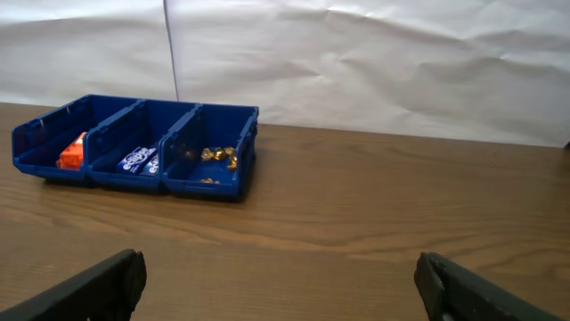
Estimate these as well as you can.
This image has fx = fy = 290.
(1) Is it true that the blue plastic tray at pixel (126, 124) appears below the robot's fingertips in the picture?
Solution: No.
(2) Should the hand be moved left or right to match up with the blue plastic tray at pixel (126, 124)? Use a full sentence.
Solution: In this image, the blue plastic tray at pixel (126, 124) sits on the gripper's left.
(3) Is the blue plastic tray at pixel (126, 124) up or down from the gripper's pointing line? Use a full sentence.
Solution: To aim directly at the blue plastic tray at pixel (126, 124), the end effector must shift, in its own frame, down.
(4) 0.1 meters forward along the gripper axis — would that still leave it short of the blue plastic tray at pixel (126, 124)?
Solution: yes
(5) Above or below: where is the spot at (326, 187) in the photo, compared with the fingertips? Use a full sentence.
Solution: In the photo, the spot at (326, 187) is above the fingertips.
